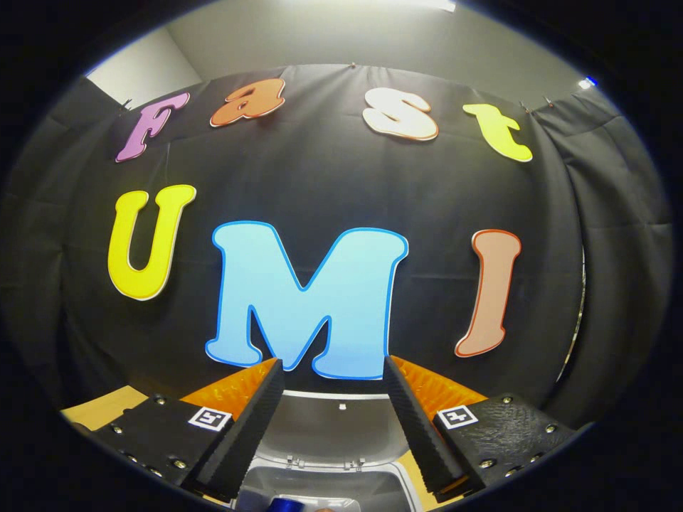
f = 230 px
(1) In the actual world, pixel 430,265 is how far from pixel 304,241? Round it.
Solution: about 22 cm
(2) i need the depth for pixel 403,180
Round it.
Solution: about 40 cm
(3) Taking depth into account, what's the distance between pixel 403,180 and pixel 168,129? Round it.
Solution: about 69 cm
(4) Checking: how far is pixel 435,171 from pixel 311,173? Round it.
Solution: about 25 cm
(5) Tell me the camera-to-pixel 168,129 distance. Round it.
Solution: about 43 cm
